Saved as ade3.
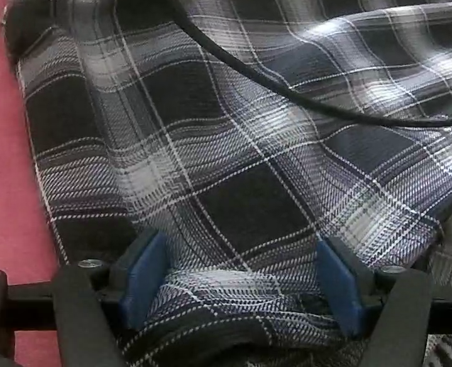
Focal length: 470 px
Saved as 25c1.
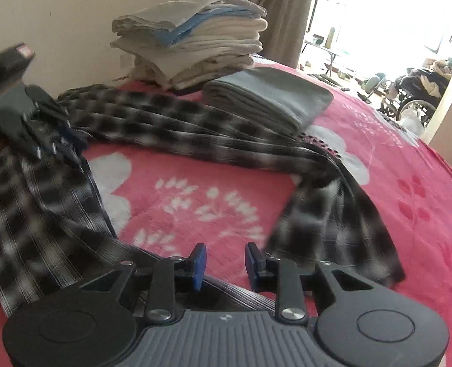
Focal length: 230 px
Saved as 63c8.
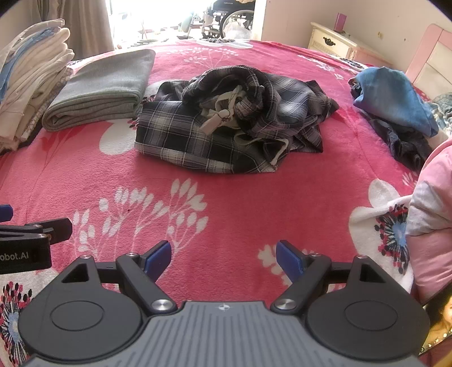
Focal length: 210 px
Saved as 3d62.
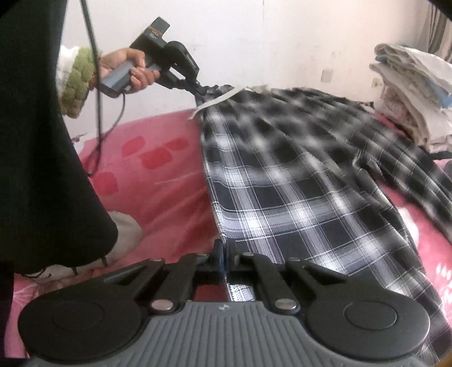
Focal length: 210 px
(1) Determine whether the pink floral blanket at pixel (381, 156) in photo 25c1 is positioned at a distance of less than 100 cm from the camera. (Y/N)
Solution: Y
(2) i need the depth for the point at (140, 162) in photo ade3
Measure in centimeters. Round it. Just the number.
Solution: 17
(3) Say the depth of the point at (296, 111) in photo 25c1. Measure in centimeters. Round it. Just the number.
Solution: 42
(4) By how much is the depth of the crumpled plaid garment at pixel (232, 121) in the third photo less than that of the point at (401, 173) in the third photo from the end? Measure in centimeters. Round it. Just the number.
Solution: 17
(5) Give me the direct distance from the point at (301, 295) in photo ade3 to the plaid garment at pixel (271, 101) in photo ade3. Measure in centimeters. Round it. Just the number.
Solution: 9
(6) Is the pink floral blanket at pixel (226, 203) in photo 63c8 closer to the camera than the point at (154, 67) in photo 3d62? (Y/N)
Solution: Y
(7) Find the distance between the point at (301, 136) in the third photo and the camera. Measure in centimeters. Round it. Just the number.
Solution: 30
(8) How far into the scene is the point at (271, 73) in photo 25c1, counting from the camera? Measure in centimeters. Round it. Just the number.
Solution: 54
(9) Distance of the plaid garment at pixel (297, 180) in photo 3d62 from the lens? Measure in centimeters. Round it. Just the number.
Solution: 25
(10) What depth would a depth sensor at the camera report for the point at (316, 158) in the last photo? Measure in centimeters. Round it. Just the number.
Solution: 28
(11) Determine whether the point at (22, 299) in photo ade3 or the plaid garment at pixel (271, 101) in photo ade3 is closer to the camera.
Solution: point at (22, 299) in photo ade3
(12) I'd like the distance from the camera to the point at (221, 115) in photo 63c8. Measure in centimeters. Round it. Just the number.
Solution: 23
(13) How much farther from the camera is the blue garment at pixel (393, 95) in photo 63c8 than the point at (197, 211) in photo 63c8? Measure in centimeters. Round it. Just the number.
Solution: 10
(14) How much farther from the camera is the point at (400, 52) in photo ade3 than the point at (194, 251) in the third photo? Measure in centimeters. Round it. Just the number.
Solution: 4
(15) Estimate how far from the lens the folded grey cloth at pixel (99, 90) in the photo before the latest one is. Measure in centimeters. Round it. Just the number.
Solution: 31
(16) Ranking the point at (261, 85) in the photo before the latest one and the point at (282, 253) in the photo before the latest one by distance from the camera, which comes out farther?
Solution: point at (261, 85) in the photo before the latest one
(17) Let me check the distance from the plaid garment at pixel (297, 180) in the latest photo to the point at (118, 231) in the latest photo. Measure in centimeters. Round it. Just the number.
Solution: 22
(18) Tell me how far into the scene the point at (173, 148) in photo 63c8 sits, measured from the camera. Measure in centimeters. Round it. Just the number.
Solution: 27
